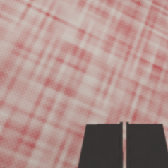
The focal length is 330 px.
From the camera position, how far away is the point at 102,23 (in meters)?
0.137

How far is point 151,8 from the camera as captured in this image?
5.71 inches

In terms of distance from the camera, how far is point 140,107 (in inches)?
5.13

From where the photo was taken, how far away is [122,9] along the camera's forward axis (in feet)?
0.463

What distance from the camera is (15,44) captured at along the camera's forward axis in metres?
0.125

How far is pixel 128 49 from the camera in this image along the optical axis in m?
0.136

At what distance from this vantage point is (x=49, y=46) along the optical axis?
0.128 metres

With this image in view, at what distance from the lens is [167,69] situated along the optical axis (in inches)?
5.44
